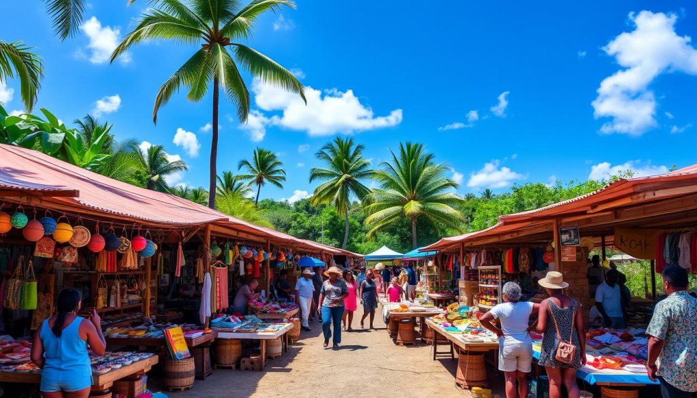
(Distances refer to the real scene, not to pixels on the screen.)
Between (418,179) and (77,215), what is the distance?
26.7 m

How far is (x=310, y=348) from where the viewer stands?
9.96m

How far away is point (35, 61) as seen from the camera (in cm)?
861

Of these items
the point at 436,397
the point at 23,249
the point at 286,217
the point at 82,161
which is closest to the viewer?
the point at 436,397

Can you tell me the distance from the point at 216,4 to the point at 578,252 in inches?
515

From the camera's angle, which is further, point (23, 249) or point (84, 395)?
point (23, 249)

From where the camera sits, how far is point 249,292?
10750 mm

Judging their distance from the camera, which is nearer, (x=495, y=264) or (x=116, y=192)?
(x=116, y=192)

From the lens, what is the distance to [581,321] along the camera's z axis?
4.78 m

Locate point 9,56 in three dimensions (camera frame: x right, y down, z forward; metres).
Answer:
(-5.85, -2.47, 7.93)

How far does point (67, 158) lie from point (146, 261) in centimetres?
544

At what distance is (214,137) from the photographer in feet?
54.6

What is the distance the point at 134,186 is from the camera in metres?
10.3

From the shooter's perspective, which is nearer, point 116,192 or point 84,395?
point 84,395

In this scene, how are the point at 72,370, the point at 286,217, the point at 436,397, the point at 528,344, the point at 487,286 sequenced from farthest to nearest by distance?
the point at 286,217 > the point at 487,286 > the point at 436,397 > the point at 528,344 > the point at 72,370

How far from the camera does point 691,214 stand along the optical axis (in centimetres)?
614

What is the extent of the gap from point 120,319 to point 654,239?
32.2 feet

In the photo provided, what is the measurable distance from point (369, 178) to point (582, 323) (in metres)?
30.1

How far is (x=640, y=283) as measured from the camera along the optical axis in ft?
59.1

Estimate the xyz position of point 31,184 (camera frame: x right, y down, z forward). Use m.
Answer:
(-2.71, -0.13, 3.93)

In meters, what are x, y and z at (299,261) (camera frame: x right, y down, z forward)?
(-1.76, 2.26, 16.59)

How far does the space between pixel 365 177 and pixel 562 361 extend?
30.4 metres

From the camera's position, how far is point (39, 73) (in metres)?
8.80
